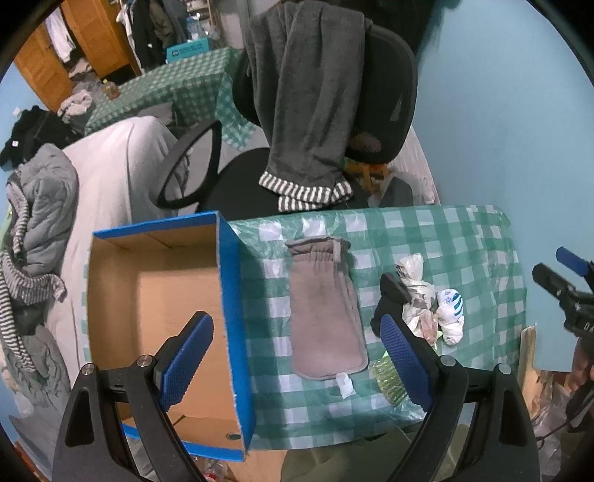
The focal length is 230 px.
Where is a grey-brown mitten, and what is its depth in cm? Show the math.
Position in the image: (325, 308)
Edges: (290, 313), (358, 301)
Apparent span = √((358 - 290)² + (313 - 301)²) = 69 px
Real span ≈ 9.5 cm
Depth = focal length · real span / apparent span = 230 · 9.5 / 69 = 31.7 cm
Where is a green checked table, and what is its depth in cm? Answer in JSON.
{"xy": [464, 237], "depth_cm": 35.6}
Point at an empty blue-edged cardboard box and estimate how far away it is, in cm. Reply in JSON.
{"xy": [163, 297], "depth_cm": 32.5}
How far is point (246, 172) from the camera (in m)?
0.635
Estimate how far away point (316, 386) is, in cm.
29.5
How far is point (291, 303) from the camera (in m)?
0.294
